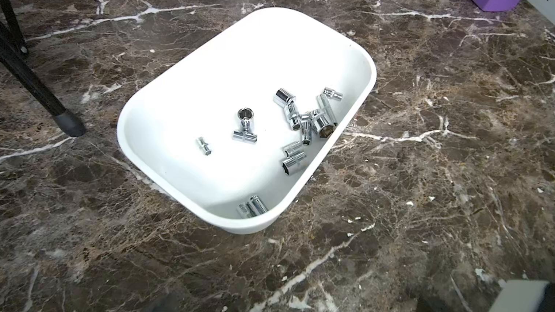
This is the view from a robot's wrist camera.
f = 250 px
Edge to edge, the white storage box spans 16.6 cm.
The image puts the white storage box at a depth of 28.7 cm.
